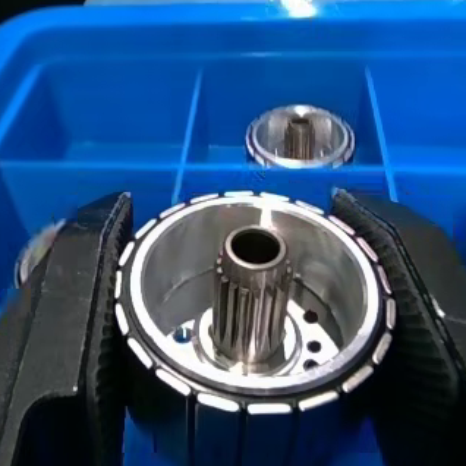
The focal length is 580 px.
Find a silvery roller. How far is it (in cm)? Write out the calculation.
Pixel: (252, 337)
Opposite edges: (126, 343), (390, 343)
Size in pixels = 390 − 126 = 264 px
Physical size ≈ 3.2 cm
Distance = focal length × physical size / size in pixels = 580 × 3.2 / 264 = 7.0 cm
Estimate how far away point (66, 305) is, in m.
0.067
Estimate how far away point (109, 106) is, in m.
0.204
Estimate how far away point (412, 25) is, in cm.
17.7
